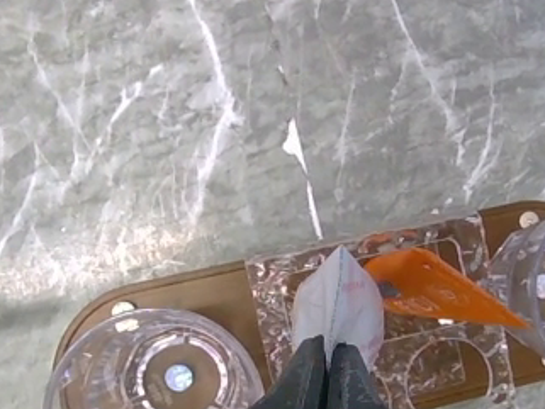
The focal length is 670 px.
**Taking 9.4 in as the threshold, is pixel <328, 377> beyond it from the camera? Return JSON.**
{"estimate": false}

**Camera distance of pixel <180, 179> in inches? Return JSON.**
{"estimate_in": 15.1}

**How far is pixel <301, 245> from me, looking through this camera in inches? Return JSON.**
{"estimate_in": 15.0}

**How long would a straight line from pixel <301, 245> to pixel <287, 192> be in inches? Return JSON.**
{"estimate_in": 1.2}

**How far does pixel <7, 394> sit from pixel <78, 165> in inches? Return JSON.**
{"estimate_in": 5.1}

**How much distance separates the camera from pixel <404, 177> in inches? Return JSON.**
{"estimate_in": 15.2}

